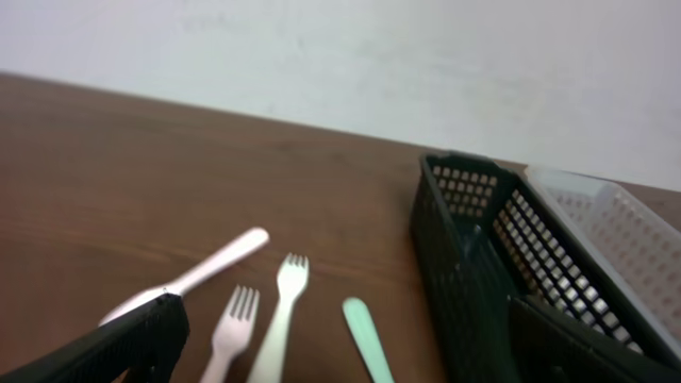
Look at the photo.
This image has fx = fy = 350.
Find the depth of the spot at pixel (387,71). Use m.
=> 0.564 meters
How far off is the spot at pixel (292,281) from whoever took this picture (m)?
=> 0.308 meters
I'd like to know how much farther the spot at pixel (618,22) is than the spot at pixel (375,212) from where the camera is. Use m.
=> 0.101 meters
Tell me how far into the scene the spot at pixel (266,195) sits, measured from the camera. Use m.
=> 0.416 meters
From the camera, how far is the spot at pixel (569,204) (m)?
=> 0.442 meters
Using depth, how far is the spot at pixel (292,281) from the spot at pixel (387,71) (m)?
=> 0.395 meters
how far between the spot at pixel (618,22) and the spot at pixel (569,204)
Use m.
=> 0.327 meters
